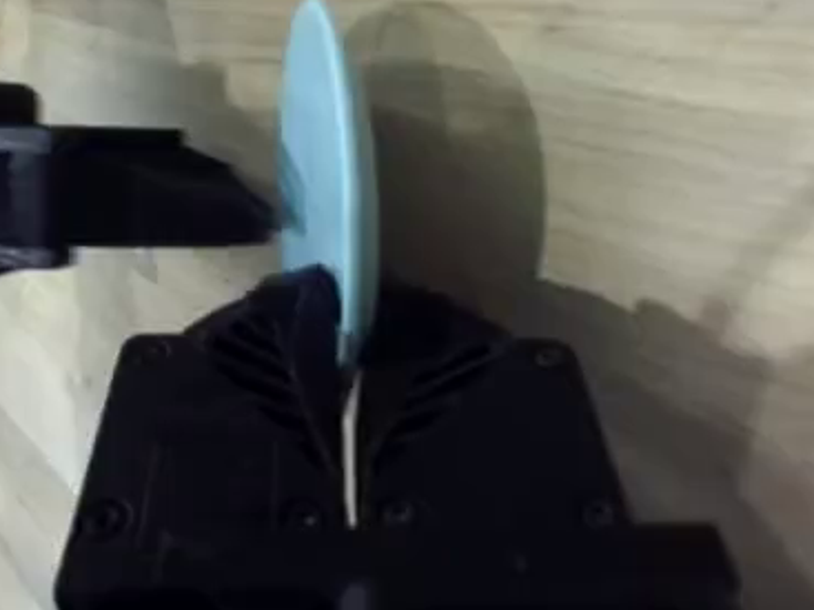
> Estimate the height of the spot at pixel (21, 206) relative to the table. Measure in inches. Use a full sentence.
Relative to the table, the height of the spot at pixel (21, 206) is 3.5 inches.
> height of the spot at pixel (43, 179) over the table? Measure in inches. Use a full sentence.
The spot at pixel (43, 179) is 3.3 inches above the table.
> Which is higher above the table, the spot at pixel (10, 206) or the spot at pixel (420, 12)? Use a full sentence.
The one that's higher is the spot at pixel (10, 206).
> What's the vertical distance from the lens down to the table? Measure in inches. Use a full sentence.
The camera is 6.9 inches above the table.
